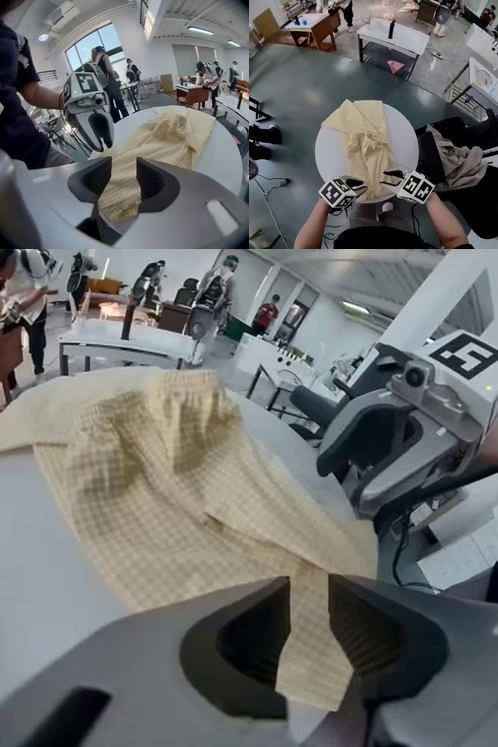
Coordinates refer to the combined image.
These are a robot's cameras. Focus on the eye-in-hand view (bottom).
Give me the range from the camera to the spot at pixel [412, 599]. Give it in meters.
0.059 m

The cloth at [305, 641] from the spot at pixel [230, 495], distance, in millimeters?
143 mm

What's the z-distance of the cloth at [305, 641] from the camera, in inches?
5.4 in

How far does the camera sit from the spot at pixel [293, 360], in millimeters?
3206 mm

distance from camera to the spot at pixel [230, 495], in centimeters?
18.4 cm

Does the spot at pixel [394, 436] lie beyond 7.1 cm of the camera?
yes

